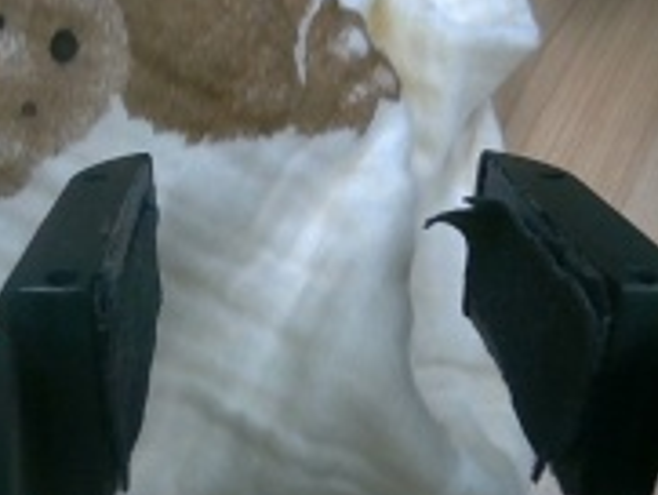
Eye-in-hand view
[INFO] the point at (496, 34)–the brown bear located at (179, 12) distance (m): 0.068
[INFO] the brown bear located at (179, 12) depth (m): 0.109
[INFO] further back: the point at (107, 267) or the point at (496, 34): point at (496, 34)
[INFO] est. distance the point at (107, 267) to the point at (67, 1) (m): 0.051
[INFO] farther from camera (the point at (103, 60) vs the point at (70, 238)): point at (103, 60)
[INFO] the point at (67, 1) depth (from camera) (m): 0.106
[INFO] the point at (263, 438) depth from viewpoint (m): 0.113
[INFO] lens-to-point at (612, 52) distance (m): 0.175
